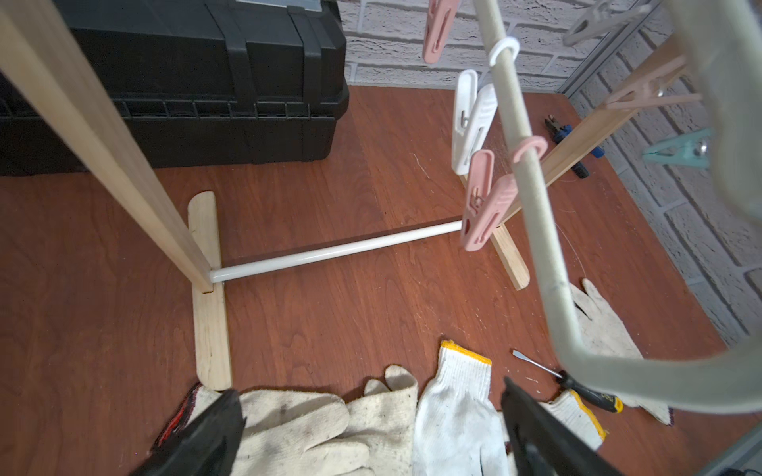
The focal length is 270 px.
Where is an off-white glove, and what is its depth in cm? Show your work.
Position in the image: (382, 413)
Endpoints: (350, 418), (413, 423)
Size in pixels = √((413 − 350)² + (423 − 418)²) = 63 px
True size ≈ 6.9 cm
Depth = focal length × true size / size in pixels = 270 × 6.9 / 63 = 29.6 cm
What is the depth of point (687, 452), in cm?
38.9
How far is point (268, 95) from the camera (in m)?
0.29
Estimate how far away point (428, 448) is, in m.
0.30
